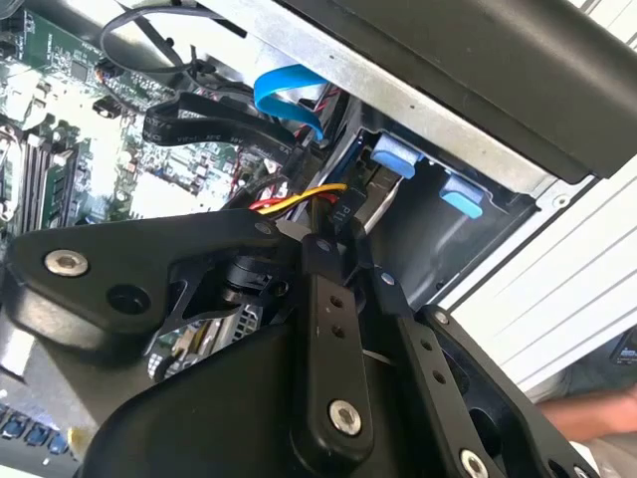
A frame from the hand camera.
Input: At what distance from the camera does the surface at <434, 200> appear?
Output: 22.3 centimetres
Input: Let me know the depth of the surface at <322, 310>.
Output: 8.7 centimetres
Input: Estimate the distance between the camera and the surface at <513, 282>.
Output: 37.0 centimetres
Input: Looking at this photo, what's the depth of the surface at <290, 74>?
Output: 13.2 centimetres
